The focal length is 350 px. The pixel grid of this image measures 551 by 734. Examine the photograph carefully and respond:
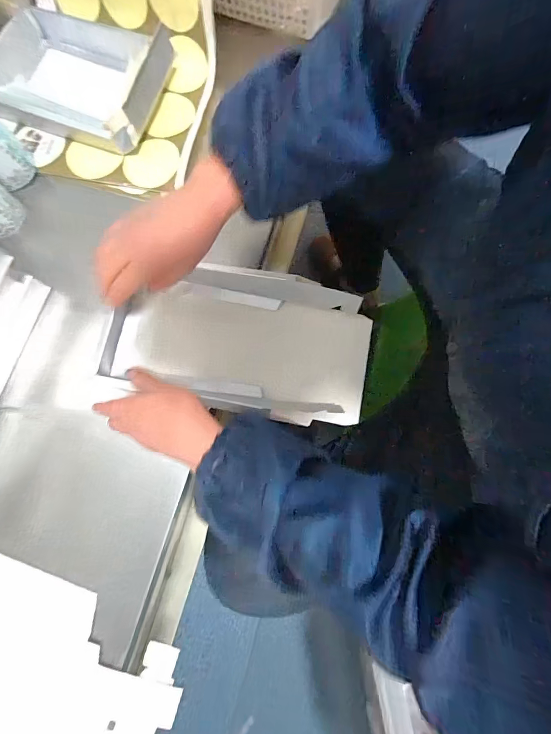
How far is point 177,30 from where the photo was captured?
0.456 m

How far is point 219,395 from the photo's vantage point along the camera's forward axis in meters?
0.425

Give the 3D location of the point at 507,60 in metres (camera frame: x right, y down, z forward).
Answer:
(0.175, -0.233, 0.249)

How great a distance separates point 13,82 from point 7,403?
46.2 centimetres

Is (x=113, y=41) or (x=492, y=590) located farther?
(x=113, y=41)

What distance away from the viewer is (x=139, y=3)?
44.1 cm

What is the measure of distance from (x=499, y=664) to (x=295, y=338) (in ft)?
1.076

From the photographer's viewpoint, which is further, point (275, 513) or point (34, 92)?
point (34, 92)

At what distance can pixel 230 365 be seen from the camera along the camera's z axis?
446 millimetres

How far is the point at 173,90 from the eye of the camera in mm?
476

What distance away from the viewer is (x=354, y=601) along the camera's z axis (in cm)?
26.4

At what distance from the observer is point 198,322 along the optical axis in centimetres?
44.4

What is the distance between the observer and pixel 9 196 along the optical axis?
0.424 metres

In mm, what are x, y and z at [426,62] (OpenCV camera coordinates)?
(117, -239, 254)

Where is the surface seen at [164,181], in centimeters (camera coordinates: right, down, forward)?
(-15.3, -25.9, 45.5)

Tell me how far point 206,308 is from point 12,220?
0.940ft

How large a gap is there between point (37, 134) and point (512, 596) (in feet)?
2.354

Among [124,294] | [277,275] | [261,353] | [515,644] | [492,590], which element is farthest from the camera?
[261,353]

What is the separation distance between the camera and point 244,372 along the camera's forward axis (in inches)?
17.64

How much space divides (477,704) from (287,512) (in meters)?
0.141

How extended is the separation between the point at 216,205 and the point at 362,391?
0.278 m

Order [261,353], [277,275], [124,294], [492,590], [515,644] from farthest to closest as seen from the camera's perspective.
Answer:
[261,353], [277,275], [124,294], [492,590], [515,644]

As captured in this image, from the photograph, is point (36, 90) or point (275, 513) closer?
point (275, 513)
